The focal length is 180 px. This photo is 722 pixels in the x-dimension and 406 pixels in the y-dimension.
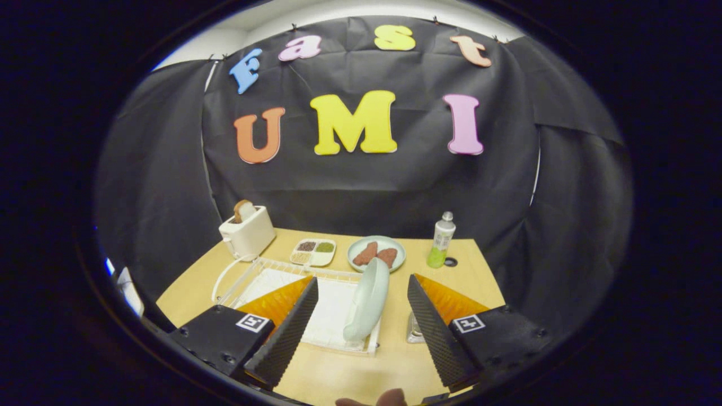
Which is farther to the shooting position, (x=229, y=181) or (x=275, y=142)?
(x=229, y=181)

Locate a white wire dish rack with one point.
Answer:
(265,270)

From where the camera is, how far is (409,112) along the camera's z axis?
63.6 cm

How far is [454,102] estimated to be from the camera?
1.894 ft

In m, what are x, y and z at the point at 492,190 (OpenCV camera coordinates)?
(0.603, -0.091, 0.711)

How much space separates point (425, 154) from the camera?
0.699 m

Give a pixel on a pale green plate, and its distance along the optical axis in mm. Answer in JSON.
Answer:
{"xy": [369, 301], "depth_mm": 242}

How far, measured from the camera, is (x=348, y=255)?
2.012 feet

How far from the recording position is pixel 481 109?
1.845ft

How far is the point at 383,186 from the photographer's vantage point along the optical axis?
78.0 cm

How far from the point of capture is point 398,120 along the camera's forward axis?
0.657 metres

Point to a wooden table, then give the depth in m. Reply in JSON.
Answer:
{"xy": [479, 270], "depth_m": 0.495}

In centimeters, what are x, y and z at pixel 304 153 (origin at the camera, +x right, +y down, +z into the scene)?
(-27.8, -28.0, 75.1)

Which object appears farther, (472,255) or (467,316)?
(472,255)

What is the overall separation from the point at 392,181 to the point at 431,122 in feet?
1.129

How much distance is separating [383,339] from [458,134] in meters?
0.851

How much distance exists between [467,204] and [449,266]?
38.0 centimetres

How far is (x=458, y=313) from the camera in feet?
0.250

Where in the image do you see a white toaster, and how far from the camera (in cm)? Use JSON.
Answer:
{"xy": [247, 230], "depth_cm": 55.4}

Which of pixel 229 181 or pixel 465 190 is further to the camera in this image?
pixel 229 181

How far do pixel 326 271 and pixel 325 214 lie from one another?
0.425 metres
